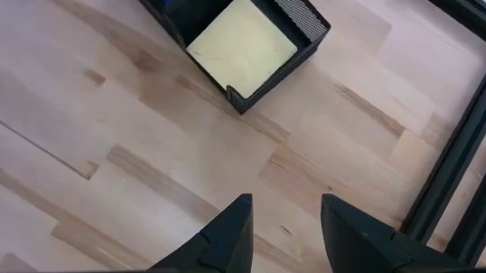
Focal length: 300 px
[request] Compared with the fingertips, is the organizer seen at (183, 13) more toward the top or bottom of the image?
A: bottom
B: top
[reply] B
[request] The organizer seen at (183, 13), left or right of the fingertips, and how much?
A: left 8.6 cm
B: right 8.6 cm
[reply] A
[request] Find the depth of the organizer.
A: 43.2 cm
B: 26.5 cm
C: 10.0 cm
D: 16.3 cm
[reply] B
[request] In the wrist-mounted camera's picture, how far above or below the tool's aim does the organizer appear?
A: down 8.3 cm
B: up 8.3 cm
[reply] B
